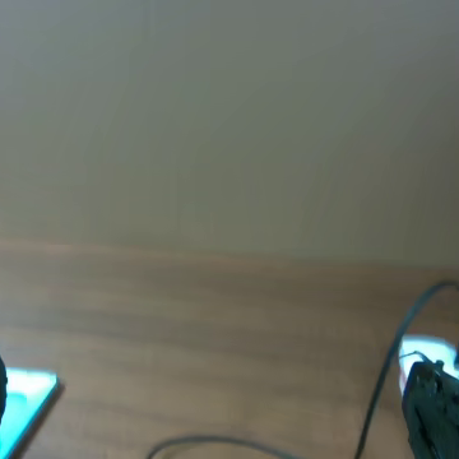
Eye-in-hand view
Q: Give me the side offset to the phone at (27, 402), measured from the fingertips. (in m) Roughly is fine.
A: 0.17 m left.
Q: In the wrist-mounted camera's picture, how far above or below the tool's aim does the phone at (27, 402) appear? (in m) Roughly is fine.
A: 0.25 m down.
Q: What's the depth to the phone at (27, 402)? (in m) Roughly is fine.
A: Roughly 0.40 m.
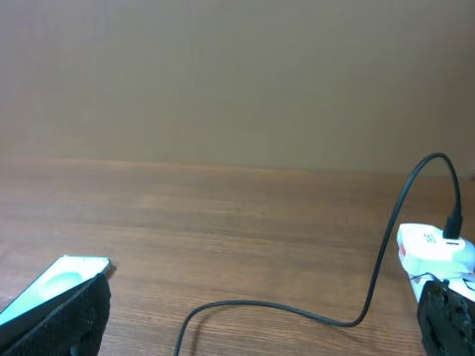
Q: Give me the side offset to the socket at (436, 251), measured from the fingertips. (in m) Roughly is fine.
A: 0.17 m right.
Q: What's the depth to the socket at (436, 251)? (in m) Roughly is fine.
A: Roughly 0.32 m.
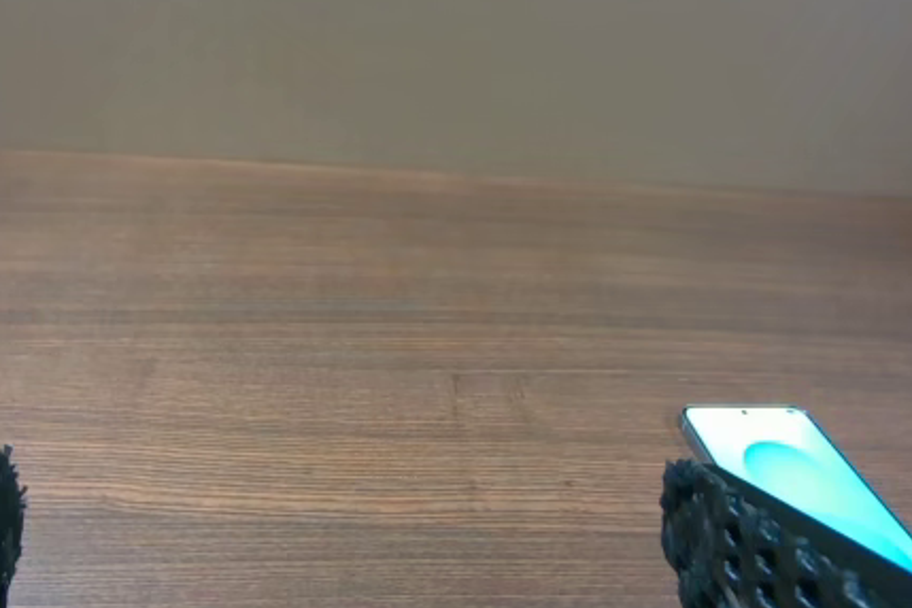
Q: Give me the side offset to the phone at (800, 473), measured from the fingertips. (in m) Roughly is fine.
A: 0.22 m right.
Q: What's the depth to the phone at (800, 473)? (in m) Roughly is fine.
A: Roughly 0.33 m.
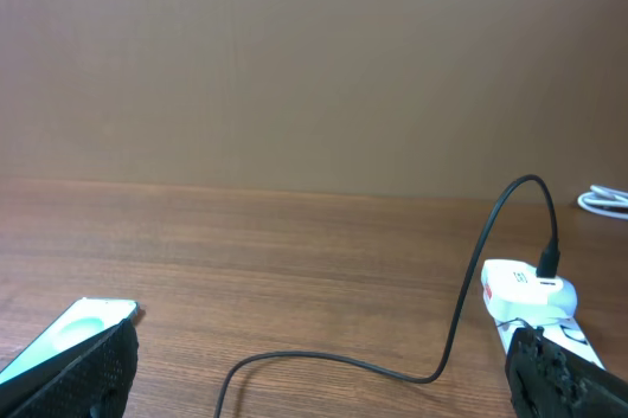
Q: Give me the side offset to the phone at (61, 335), measured from the fingertips. (in m) Roughly is fine.
A: 0.24 m left.
Q: What's the depth to the socket at (531, 293)? (in m) Roughly is fine.
A: Roughly 0.32 m.
